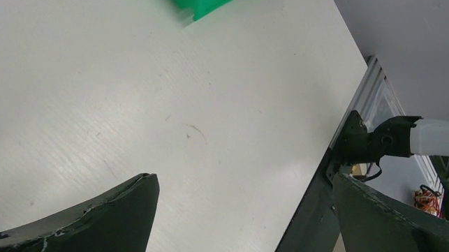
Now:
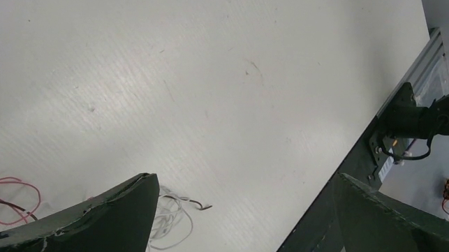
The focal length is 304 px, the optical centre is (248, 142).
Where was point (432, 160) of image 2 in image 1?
[395, 176]
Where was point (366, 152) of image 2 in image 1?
[325, 184]
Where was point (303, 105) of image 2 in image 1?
[251, 154]
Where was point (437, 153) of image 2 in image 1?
[399, 168]
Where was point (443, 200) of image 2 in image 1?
hidden
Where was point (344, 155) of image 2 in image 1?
[303, 192]
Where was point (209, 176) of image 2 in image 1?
[163, 243]
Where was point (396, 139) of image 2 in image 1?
[354, 165]
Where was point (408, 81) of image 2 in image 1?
[354, 109]
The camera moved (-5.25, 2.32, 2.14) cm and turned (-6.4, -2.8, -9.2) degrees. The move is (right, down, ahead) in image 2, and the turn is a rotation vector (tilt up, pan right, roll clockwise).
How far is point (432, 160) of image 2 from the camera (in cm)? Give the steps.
Same point in image 1: (395, 176)
Lens distortion: small
Without the rotation = (395, 176) rotated by (6.4, 2.8, 9.2) degrees = (407, 167)
Parallax in x = 407 − 432 = -25 px
Pixels from centre = 407 − 248 = 159 px
Depth = (focal length × move right − pixels from centre × move ahead) / parallax = (304 × (-5.25) − 159 × 2.14) / (-25) = (-1596 − 340.26) / (-25) = -1936.26 / (-25) = 77.5 cm
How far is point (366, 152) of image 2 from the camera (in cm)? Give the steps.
Same point in image 1: (325, 184)
Lens distortion: small
Without the rotation = (325, 184) rotated by (6.4, 2.8, 9.2) degrees = (335, 163)
Parallax in x = 335 − 366 = -31 px
Pixels from centre = 335 − 248 = 87 px
Depth = (focal length × move right − pixels from centre × move ahead) / parallax = (304 × (-5.25) − 87 × 2.14) / (-31) = (-1596 − 186.18) / (-31) = -1782.18 / (-31) = 57.5 cm
